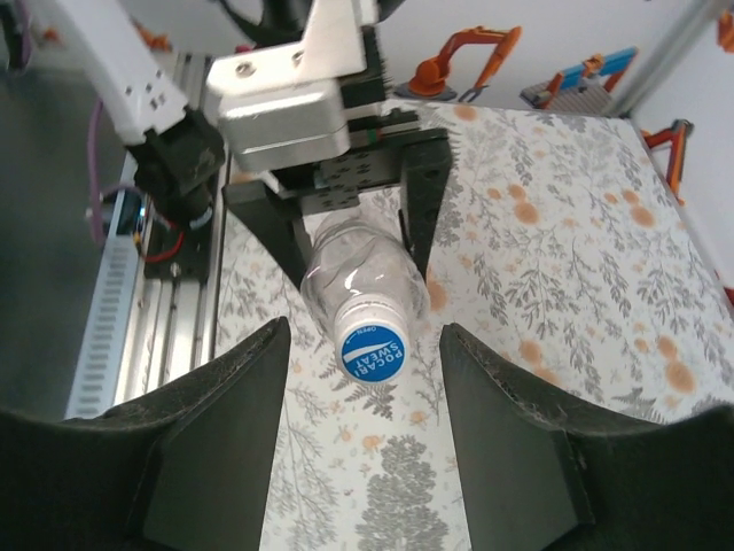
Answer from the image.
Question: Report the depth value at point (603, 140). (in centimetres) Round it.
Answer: Looks like 79 centimetres.

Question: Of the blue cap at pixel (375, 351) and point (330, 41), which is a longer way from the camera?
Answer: It would be the blue cap at pixel (375, 351).

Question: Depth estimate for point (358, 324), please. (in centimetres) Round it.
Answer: 17 centimetres.

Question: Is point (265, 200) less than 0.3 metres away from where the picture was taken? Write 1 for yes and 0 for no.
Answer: 1

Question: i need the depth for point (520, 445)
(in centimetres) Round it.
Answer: 7 centimetres from the camera.

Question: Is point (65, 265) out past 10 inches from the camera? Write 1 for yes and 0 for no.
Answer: 1

